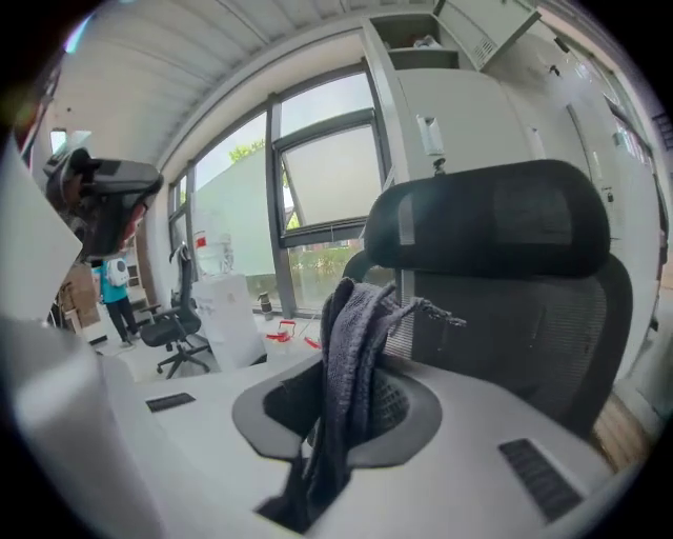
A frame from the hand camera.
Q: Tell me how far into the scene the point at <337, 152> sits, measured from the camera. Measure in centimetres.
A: around 108.0 cm
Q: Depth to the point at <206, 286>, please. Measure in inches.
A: around 32.4 in
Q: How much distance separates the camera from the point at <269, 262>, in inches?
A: around 55.0 in
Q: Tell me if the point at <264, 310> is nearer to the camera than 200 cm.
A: yes
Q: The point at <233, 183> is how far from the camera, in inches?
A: around 54.6 in
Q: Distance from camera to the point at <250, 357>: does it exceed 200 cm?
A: no
